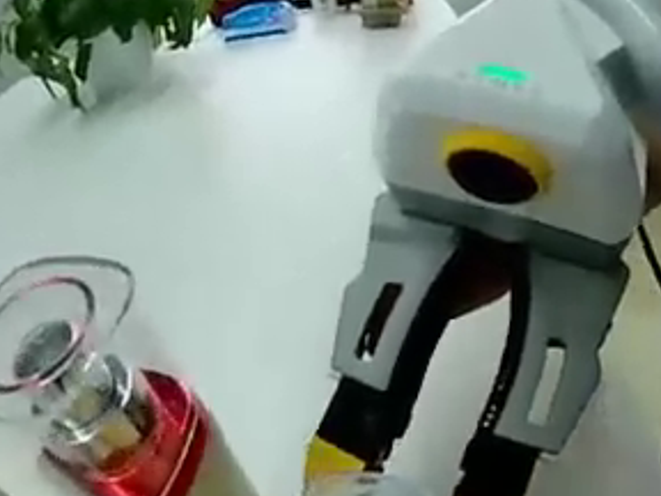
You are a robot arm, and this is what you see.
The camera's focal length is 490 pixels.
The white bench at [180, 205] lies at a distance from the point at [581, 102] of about thirty-eight centimetres.
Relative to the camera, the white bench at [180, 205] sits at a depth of forty-two centimetres.
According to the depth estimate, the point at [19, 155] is sixty-three centimetres from the camera.
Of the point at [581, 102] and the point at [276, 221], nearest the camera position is the point at [581, 102].
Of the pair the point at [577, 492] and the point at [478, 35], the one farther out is the point at [577, 492].
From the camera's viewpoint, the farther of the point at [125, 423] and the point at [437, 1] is the point at [437, 1].
